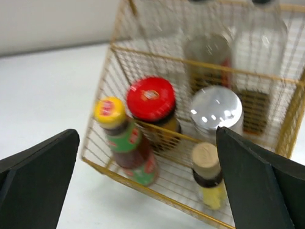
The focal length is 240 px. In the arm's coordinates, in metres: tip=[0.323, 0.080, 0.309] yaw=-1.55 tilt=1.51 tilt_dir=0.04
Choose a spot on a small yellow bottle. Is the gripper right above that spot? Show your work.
Small yellow bottle: at (206, 176)
Where the gripper would land: (188, 204)
Error right in the image ≈ 0.027 m
Error up in the image ≈ 0.011 m
Image right, in the arm's axes = (cos(yaw), sin(yaw)) = (cos(-1.55), sin(-1.55)) = (0.021, -1.000)
Image up, in the arm's axes = (-sin(yaw), cos(yaw)) = (1.000, 0.021)
Move = error right * image right + error up * image up = 0.027 * (0.021, -1.000) + 0.011 * (1.000, 0.021) = (0.012, -0.027) m
Goal = tip + move = (0.323, 0.080) + (0.012, -0.027) = (0.335, 0.053) m
Length of the move = sqrt(0.012^2 + (-0.027)^2) = 0.030 m
Lined up (within 0.02 m)? 0.030 >= 0.02, so no
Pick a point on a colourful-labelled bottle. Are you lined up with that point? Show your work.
Colourful-labelled bottle: at (126, 139)
Where the gripper would land: (188, 204)
Error right in the image ≈ -0.055 m
Error up in the image ≈ 0.055 m
Image right, in the arm's axes = (cos(yaw), sin(yaw)) = (cos(-1.55), sin(-1.55)) = (0.021, -1.000)
Image up, in the arm's axes = (-sin(yaw), cos(yaw)) = (1.000, 0.021)
Move = error right * image right + error up * image up = -0.055 * (0.021, -1.000) + 0.055 * (1.000, 0.021) = (0.054, 0.056) m
Goal = tip + move = (0.323, 0.080) + (0.054, 0.056) = (0.377, 0.136) m
Length of the move = sqrt(0.054^2 + 0.056^2) = 0.078 m
Lined up (within 0.02 m)? 0.078 >= 0.02, so no
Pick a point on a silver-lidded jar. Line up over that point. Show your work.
Silver-lidded jar: at (216, 107)
Where the gripper would land: (188, 204)
Error right in the image ≈ 0.049 m
Error up in the image ≈ 0.079 m
Image right, in the arm's axes = (cos(yaw), sin(yaw)) = (cos(-1.55), sin(-1.55)) = (0.021, -1.000)
Image up, in the arm's axes = (-sin(yaw), cos(yaw)) = (1.000, 0.021)
Move = error right * image right + error up * image up = 0.049 * (0.021, -1.000) + 0.079 * (1.000, 0.021) = (0.080, -0.047) m
Goal = tip + move = (0.323, 0.080) + (0.080, -0.047) = (0.403, 0.033) m
Length of the move = sqrt(0.080^2 + (-0.047)^2) = 0.093 m
Lined up before moving (within 0.02 m)? 0.093 >= 0.02, so no
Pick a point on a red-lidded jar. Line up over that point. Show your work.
Red-lidded jar: at (151, 99)
Where the gripper would land: (188, 204)
Error right in the image ≈ -0.030 m
Error up in the image ≈ 0.115 m
Image right, in the arm's axes = (cos(yaw), sin(yaw)) = (cos(-1.55), sin(-1.55)) = (0.021, -1.000)
Image up, in the arm's axes = (-sin(yaw), cos(yaw)) = (1.000, 0.021)
Move = error right * image right + error up * image up = -0.030 * (0.021, -1.000) + 0.115 * (1.000, 0.021) = (0.114, 0.032) m
Goal = tip + move = (0.323, 0.080) + (0.114, 0.032) = (0.437, 0.112) m
Length of the move = sqrt(0.114^2 + 0.032^2) = 0.118 m
Lined up before moving (within 0.02 m)? 0.118 >= 0.02, so no
